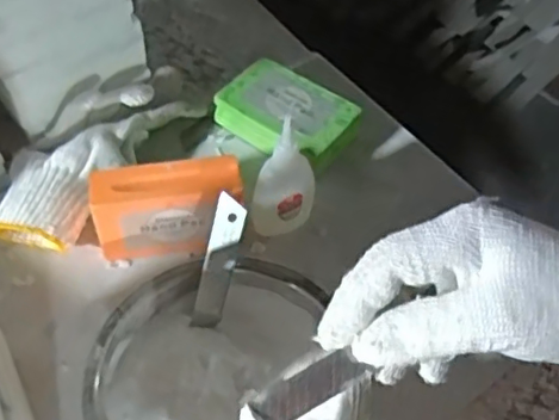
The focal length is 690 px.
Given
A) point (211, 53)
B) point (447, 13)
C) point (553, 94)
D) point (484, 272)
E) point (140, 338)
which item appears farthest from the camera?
point (553, 94)

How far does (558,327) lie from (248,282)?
18.4 centimetres

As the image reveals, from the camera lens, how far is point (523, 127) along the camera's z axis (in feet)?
5.798

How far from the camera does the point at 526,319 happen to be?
28.9cm

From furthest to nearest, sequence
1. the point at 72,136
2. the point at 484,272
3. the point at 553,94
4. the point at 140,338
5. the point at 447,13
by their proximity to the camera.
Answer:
the point at 553,94, the point at 447,13, the point at 72,136, the point at 140,338, the point at 484,272

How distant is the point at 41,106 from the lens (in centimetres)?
46.7

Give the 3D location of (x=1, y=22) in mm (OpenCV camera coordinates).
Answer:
(-163, -110, 400)

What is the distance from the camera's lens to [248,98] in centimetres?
50.0

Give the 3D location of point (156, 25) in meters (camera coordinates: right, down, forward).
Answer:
(-0.107, -0.160, 0.594)

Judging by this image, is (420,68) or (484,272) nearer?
(484,272)

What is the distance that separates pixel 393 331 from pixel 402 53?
142.5cm

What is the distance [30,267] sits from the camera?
0.440m

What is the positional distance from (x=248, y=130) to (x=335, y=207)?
0.086 meters

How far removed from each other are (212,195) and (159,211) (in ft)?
0.114

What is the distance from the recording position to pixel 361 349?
31.3cm

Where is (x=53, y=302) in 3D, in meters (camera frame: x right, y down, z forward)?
(-0.142, 0.058, 0.426)

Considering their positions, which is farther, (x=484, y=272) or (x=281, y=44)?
(x=281, y=44)

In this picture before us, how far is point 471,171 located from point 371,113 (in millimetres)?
1243

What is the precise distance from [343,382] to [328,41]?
1469 mm

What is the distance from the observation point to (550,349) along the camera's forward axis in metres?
0.298

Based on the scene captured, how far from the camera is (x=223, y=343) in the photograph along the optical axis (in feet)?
1.300

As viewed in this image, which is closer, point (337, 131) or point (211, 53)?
point (337, 131)

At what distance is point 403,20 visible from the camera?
1601mm
